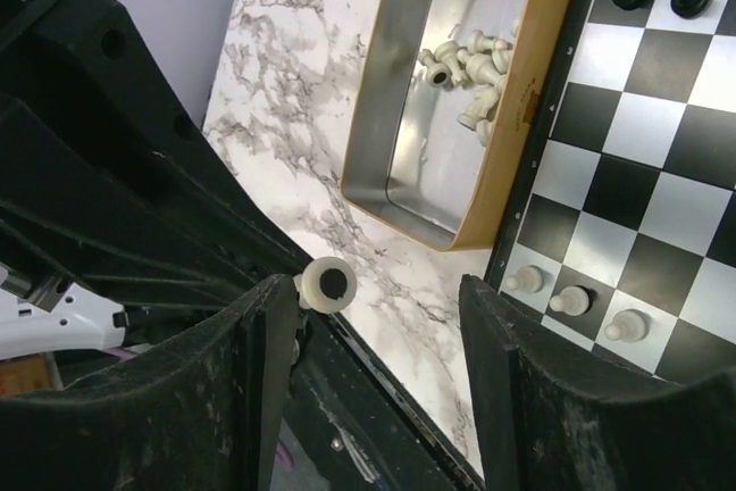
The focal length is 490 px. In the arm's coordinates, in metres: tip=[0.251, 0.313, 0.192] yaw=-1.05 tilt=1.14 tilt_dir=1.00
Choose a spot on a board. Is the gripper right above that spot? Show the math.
Board: pixel (690, 204)
Spot straight below the gripper: (598, 268)
Gap right in the image ≈ 0.045 m
Gap up in the image ≈ 0.031 m
Image right, in the arm's axes = (cos(yaw), sin(yaw)) = (cos(-1.05), sin(-1.05)) = (0.498, -0.867)
Image up, in the arm's axes = (-sin(yaw), cos(yaw)) = (0.867, 0.498)
Move = gap right × image right + gap up × image up = 0.045 × (0.498, -0.867) + 0.031 × (0.867, 0.498) = (0.049, -0.024) m
New position = tip + move = (0.251, 0.313) + (0.049, -0.024) = (0.300, 0.289) m
Distance to move = √(0.049² + (-0.024)²) = 0.055 m
Lined up (within 0.02 m)? 0.055 ≥ 0.02, so no
